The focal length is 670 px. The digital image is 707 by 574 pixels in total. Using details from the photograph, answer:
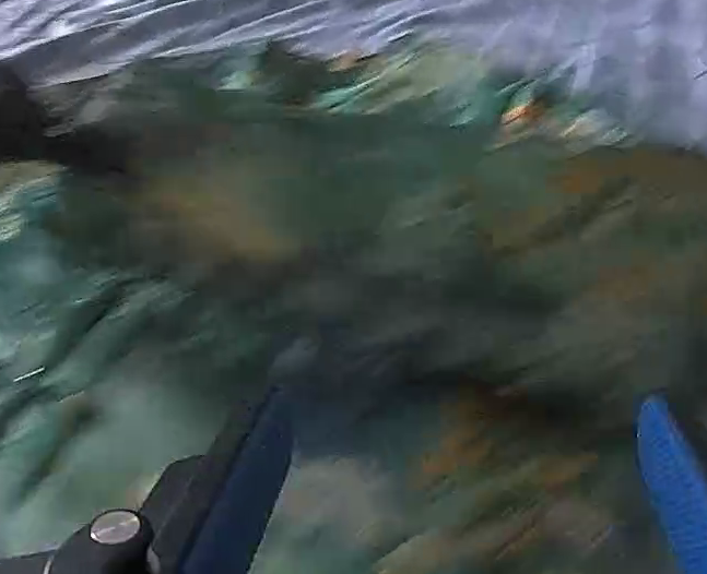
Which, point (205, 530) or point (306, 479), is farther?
point (306, 479)

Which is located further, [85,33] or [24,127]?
[85,33]

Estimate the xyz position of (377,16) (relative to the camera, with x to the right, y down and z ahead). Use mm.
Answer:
(21, -296, 704)

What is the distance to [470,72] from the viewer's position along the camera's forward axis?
0.49 meters

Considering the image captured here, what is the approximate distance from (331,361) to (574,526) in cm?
12.5

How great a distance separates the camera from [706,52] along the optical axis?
1.739 ft

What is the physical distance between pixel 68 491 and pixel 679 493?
10.08 inches

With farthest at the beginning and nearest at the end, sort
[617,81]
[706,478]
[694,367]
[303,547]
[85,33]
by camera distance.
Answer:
[85,33], [617,81], [694,367], [303,547], [706,478]

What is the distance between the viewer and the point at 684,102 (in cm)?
47.5

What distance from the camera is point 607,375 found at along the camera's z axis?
26.9 cm

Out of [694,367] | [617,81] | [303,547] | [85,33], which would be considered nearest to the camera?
[303,547]

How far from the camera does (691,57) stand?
529 millimetres

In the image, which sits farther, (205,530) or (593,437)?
(593,437)

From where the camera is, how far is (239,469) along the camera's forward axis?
0.313ft

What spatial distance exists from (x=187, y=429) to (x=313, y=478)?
6.5cm

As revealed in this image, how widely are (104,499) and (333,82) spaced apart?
382 millimetres

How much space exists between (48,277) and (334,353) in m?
0.20

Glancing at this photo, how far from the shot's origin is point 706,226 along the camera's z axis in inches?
12.35

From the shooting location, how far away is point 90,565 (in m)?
0.07

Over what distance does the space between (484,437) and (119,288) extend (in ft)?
0.71

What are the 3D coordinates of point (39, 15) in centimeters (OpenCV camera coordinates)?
(-49.4, -39.3, 89.8)

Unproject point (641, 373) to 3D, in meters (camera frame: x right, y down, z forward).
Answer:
(0.122, 0.039, 0.270)

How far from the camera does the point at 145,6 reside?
0.82 meters
